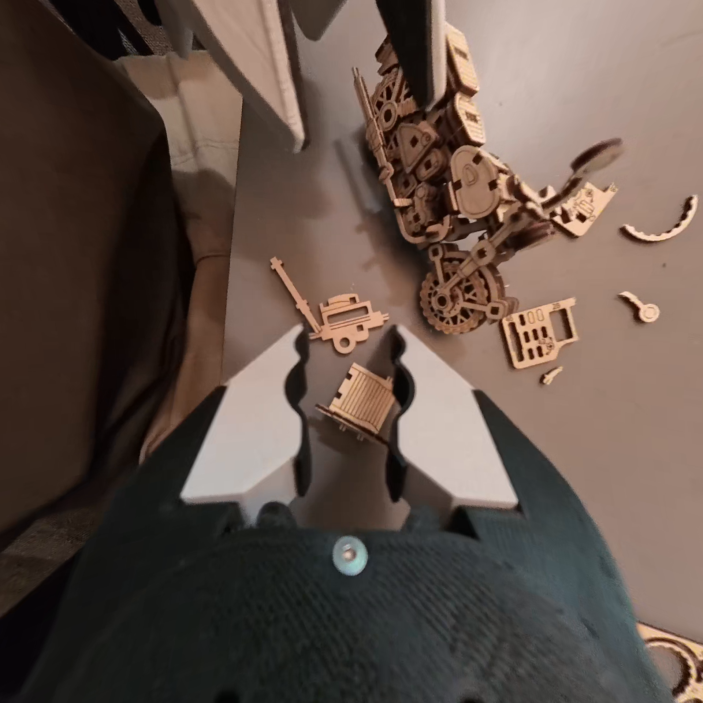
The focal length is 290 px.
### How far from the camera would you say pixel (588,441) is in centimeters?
Around 15.6 cm

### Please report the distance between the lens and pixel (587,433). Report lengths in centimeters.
Around 15.5 cm

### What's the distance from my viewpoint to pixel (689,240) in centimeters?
Around 14.8 cm

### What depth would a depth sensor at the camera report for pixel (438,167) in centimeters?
Around 11.8 cm

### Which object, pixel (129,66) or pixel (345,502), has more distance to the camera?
Pixel (129,66)

